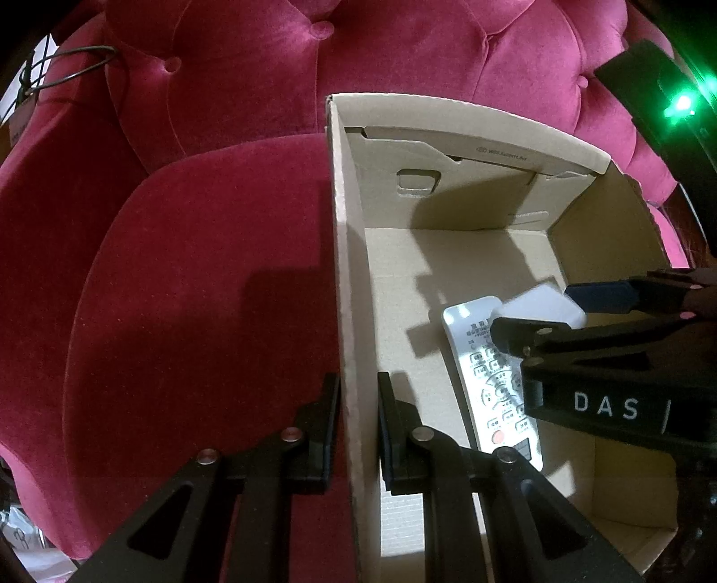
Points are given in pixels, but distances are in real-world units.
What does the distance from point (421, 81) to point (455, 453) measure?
13.38 inches

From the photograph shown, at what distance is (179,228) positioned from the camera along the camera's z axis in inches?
8.87

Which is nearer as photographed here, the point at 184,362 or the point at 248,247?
the point at 184,362

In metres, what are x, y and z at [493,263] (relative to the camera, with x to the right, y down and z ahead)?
(0.115, -0.038, 0.207)

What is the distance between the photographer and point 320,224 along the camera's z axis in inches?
8.80

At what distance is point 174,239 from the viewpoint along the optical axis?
22.0cm

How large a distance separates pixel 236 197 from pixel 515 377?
0.282 metres

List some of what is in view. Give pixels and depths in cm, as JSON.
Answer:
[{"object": "seat cushion", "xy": [202, 292], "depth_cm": 19.7}, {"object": "open cardboard box", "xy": [345, 269], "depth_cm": 7.7}, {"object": "white remote", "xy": [489, 381], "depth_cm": 15.1}]

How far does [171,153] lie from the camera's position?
27.3 cm

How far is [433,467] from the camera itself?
65 mm

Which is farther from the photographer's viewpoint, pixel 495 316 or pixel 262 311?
pixel 262 311

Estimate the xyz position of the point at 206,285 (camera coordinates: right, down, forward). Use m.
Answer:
(-0.119, -0.019, 0.200)

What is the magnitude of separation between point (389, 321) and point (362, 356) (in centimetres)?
11.0

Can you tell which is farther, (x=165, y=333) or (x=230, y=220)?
(x=230, y=220)

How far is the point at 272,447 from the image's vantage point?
71 millimetres

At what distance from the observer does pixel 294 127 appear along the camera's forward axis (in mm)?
279

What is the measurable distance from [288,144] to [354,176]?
22.1 centimetres

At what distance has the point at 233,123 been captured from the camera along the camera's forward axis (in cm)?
25.9
